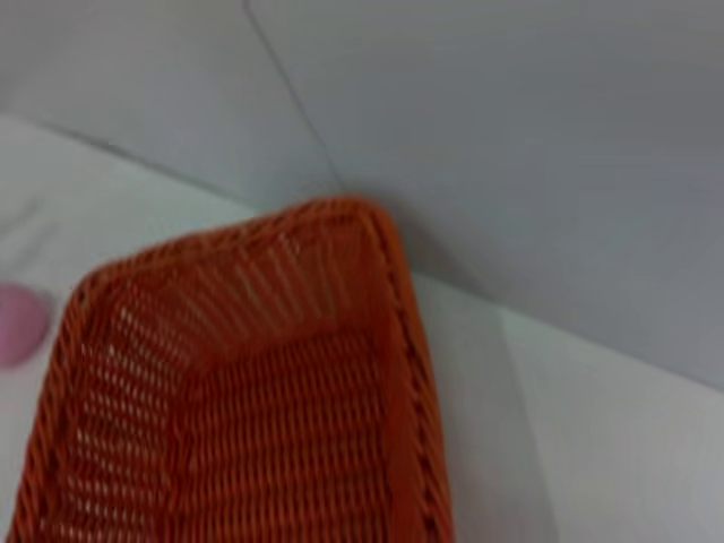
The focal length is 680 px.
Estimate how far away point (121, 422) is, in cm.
41.4
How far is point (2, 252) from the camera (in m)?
0.612
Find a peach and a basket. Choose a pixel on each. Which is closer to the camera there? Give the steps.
Peach: pixel (17, 322), depth ≈ 51.0 cm
Basket: pixel (283, 396), depth ≈ 43.5 cm
Depths: 43.5 < 51.0
Answer: basket
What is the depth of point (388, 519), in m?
0.371
